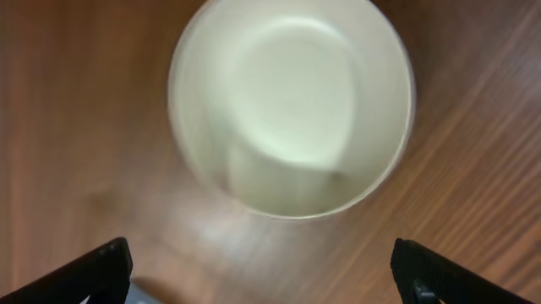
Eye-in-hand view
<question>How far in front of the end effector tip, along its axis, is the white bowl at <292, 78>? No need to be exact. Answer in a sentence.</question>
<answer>Looking down the gripper's axis, the fingertips are behind the white bowl at <292, 78> by 19 cm.</answer>
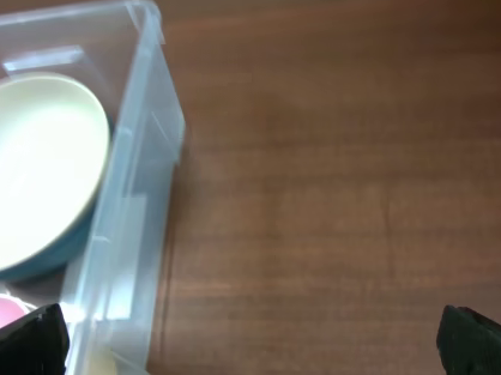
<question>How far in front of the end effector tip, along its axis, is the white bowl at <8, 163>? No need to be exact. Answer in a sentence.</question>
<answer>Looking down the gripper's axis, the fingertips are behind the white bowl at <8, 163> by 29 cm.</answer>
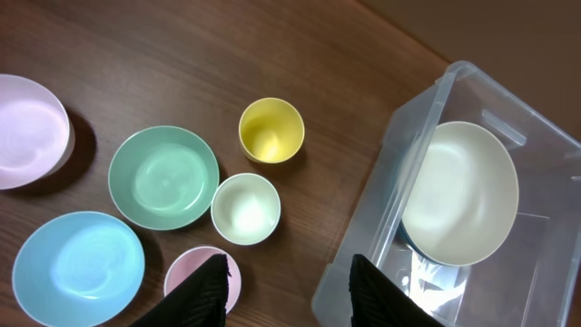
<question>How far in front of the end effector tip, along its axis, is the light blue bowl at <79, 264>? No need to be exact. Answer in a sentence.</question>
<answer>Looking down the gripper's axis, the fingertips are behind the light blue bowl at <79, 264> by 18 cm.</answer>
